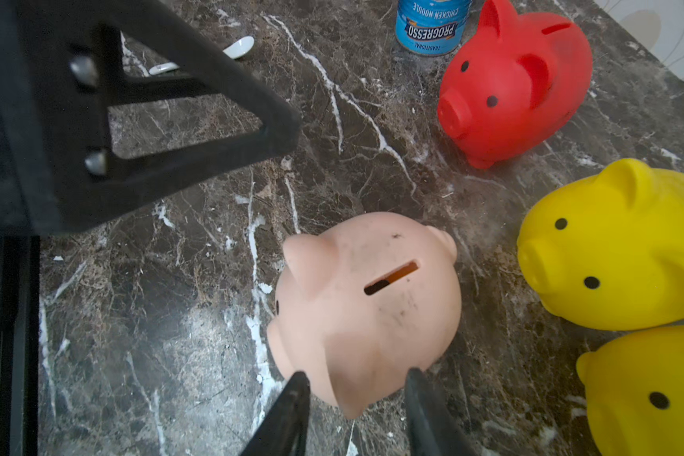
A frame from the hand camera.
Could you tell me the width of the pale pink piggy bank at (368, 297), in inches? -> ~3.8 inches
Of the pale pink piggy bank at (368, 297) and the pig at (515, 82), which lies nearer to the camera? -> the pale pink piggy bank
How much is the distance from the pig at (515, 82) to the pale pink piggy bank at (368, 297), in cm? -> ~18.1 centimetres
